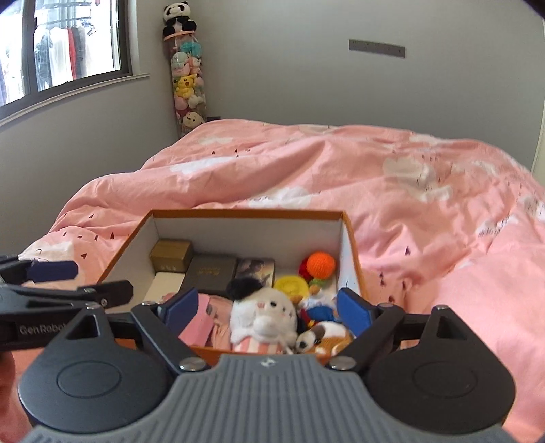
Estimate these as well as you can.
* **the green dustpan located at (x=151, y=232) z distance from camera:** not visible
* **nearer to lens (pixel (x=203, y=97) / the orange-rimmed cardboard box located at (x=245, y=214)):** the orange-rimmed cardboard box located at (x=245, y=214)
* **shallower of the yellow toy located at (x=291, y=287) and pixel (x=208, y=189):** the yellow toy located at (x=291, y=287)
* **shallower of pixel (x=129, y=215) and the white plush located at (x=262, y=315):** the white plush located at (x=262, y=315)
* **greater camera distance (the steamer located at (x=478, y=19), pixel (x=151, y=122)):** no steamer in view
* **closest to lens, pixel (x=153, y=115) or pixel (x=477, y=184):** pixel (x=477, y=184)
